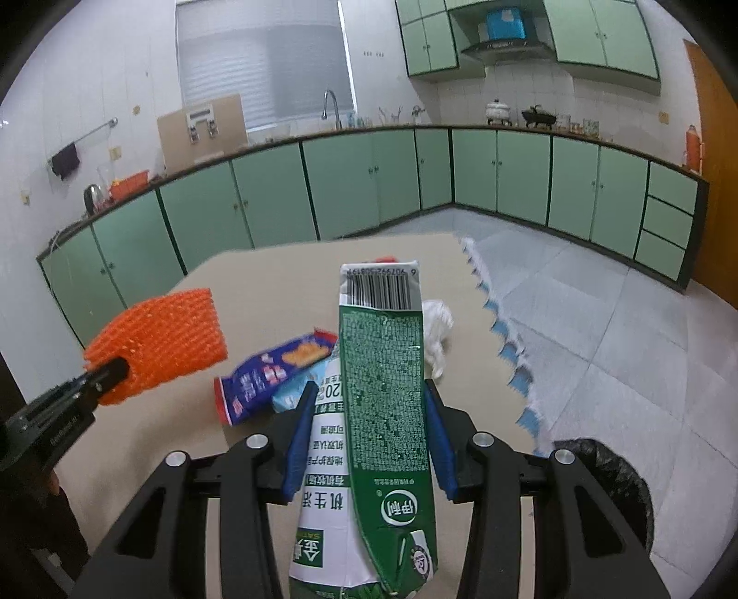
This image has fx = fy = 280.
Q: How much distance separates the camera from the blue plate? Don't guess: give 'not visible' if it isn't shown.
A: not visible
Q: Find the distance between the spot at pixel (x=508, y=433) and the camera.
A: 0.173 m.
Q: Give the depth of the flattened green milk carton relative to the camera. Don't guess: give 'not visible' if it isn't shown.
A: 0.102 m.
Q: distance camera the spot at pixel (x=440, y=196)
A: 2.271 m.
